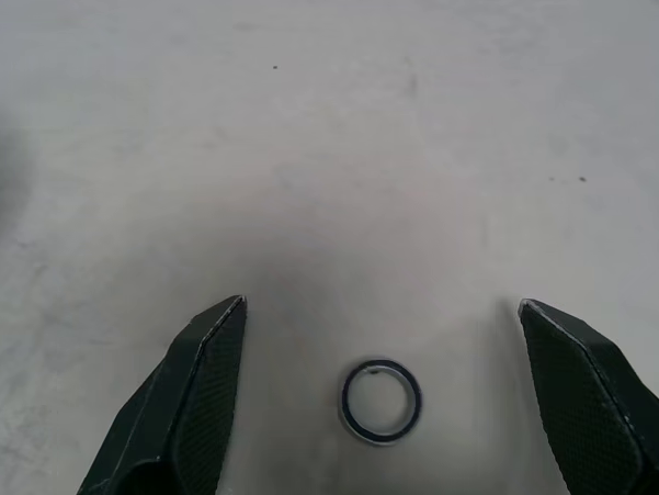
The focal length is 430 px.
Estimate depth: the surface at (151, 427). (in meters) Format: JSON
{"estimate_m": 0.065}
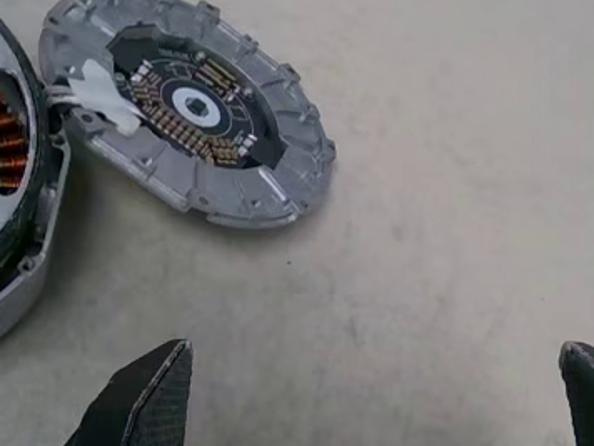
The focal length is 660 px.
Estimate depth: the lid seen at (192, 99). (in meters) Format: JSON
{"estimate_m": 0.172}
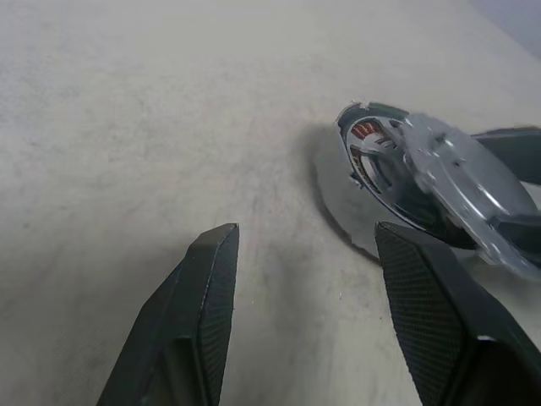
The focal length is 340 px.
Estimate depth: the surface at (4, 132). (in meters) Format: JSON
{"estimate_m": 0.121}
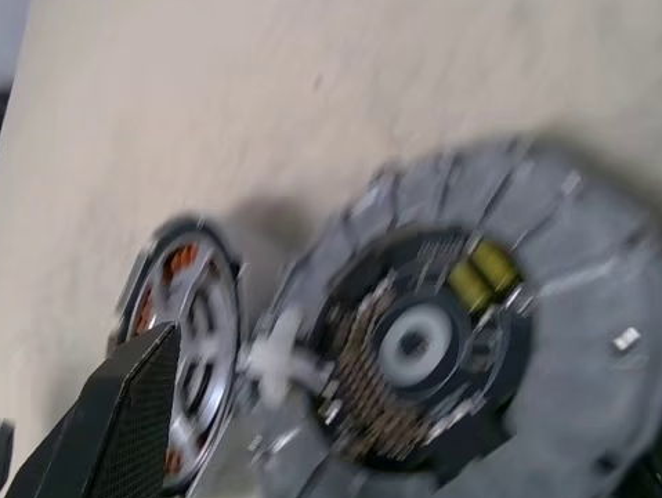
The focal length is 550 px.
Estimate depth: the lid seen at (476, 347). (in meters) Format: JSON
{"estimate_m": 0.094}
